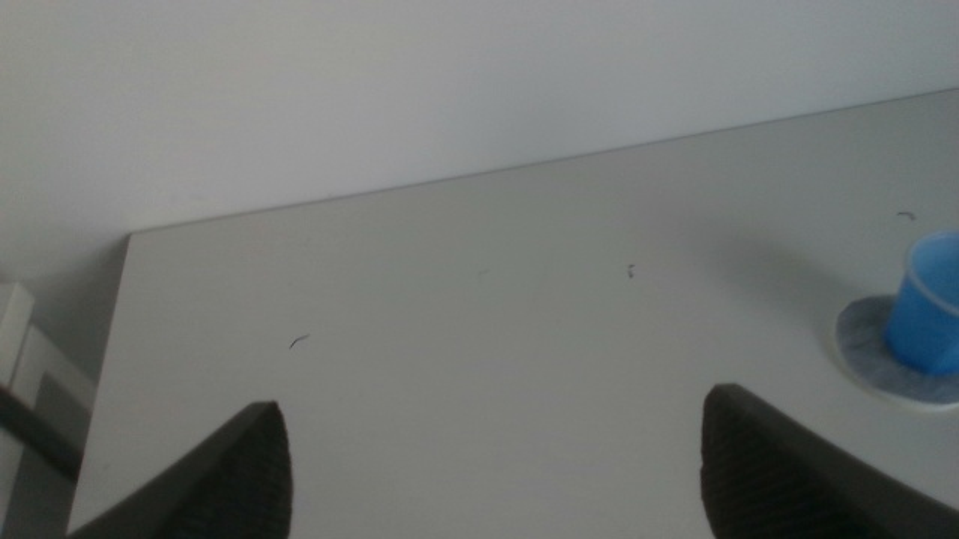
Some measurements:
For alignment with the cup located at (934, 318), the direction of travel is right.
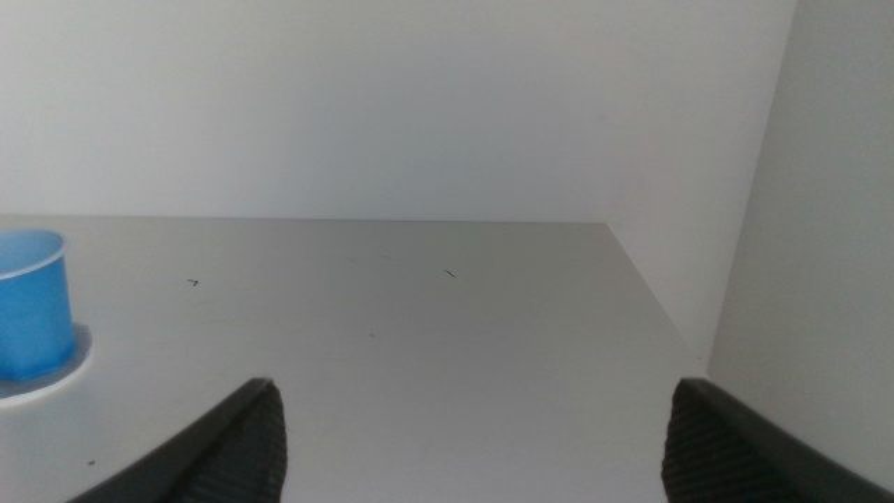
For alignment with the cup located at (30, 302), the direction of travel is left.
